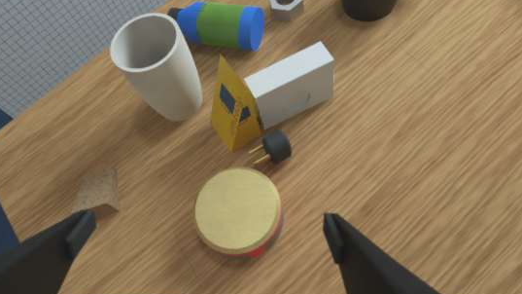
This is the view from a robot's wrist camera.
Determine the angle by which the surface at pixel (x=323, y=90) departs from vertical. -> Roughly 0 degrees
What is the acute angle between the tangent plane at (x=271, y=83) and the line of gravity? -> Roughly 89 degrees
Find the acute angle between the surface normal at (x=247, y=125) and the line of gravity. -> Roughly 90 degrees
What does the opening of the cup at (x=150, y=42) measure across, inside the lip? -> Roughly 6.5 cm
